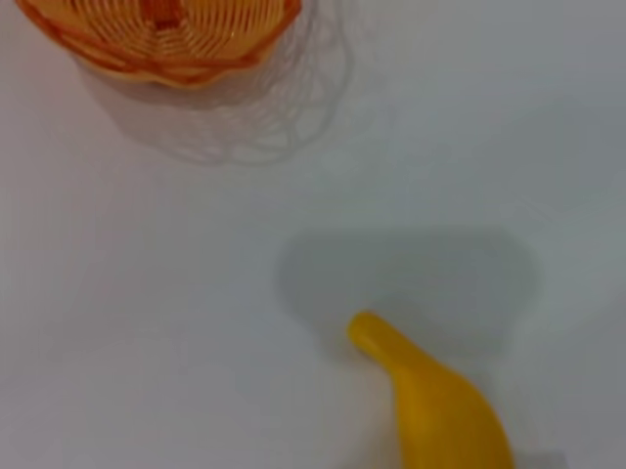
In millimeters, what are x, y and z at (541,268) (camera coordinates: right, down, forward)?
(92, 14, 247)

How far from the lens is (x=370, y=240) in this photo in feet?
0.786

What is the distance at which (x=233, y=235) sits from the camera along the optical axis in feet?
0.759

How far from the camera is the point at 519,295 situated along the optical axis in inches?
9.49

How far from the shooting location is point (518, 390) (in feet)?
0.744

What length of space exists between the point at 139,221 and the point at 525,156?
16.8 centimetres

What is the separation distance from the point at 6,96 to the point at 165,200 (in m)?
0.078

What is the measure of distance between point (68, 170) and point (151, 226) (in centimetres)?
3.9

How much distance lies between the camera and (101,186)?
231 millimetres

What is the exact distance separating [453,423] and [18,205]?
17.4 cm

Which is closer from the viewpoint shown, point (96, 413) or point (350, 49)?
point (96, 413)

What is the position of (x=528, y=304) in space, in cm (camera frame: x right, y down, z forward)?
(8.4, 2.8, 24.0)

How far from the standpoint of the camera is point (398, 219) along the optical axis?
0.804 feet

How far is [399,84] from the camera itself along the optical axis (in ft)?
0.885

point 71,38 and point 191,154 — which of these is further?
point 191,154

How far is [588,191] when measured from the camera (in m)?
0.264

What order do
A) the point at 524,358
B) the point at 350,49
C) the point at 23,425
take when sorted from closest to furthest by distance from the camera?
the point at 23,425 → the point at 524,358 → the point at 350,49
